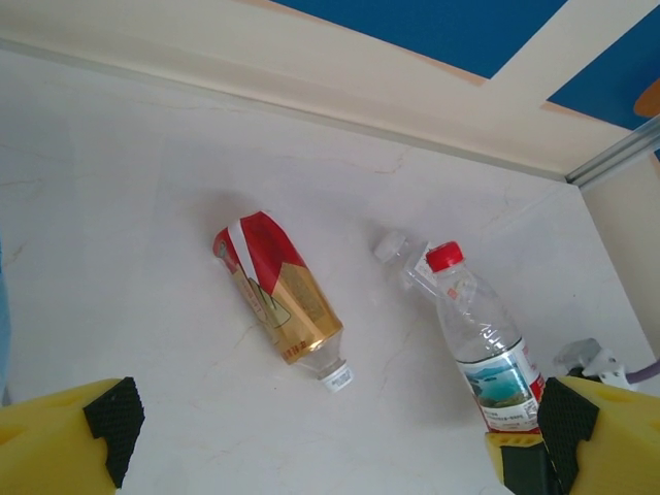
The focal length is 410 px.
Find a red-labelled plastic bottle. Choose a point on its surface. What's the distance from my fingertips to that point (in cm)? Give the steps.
Where the fingertips would meet: pixel (337, 397), depth ≈ 9.4 cm
Red-labelled plastic bottle: pixel (487, 344), depth ≈ 35.5 cm
Forward = object depth − fingertip depth = 35.5 − 9.4 = 26.1 cm
Right of the fingertips ≈ 13.6 cm
Down from the fingertips ≈ 5.1 cm
Straight-line distance = √(forward² + right² + down²) = √(26.1² + 13.6² + 5.1²) = 29.9 cm
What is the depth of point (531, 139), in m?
0.730
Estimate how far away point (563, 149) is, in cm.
77.2
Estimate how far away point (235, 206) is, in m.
0.454
